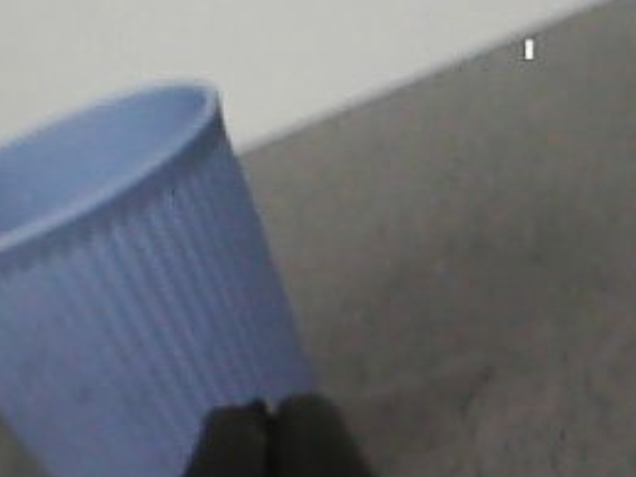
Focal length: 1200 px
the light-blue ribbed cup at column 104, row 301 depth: 9.1 inches
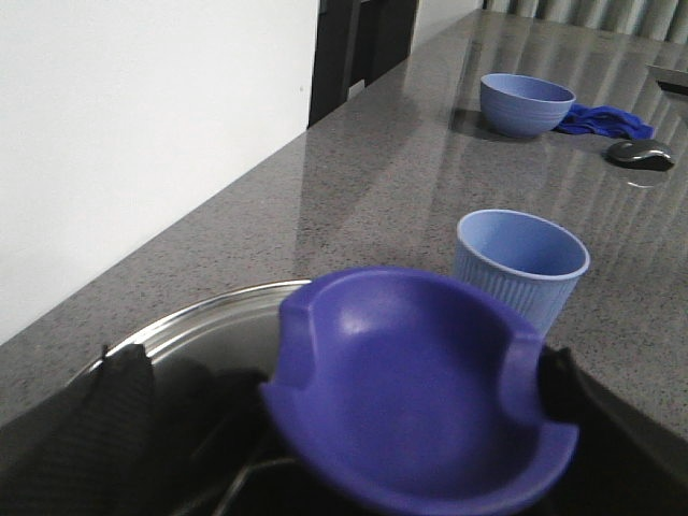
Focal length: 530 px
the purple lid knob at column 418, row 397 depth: 4.2 inches
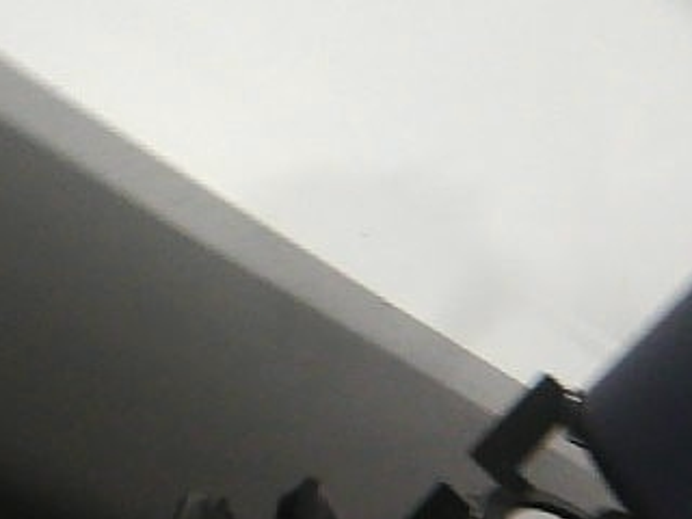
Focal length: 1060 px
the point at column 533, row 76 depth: 23.6 inches
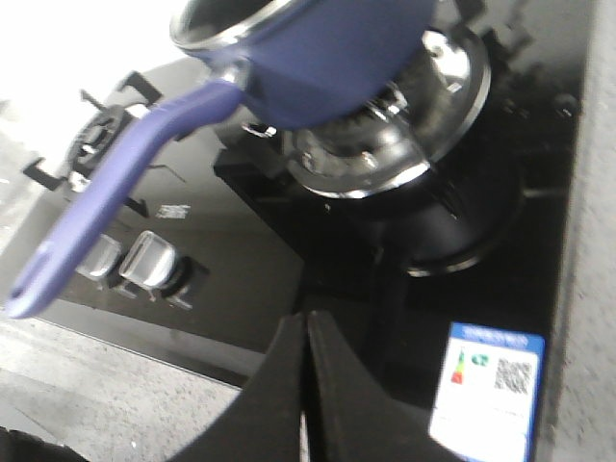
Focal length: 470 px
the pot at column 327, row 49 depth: 9.9 inches
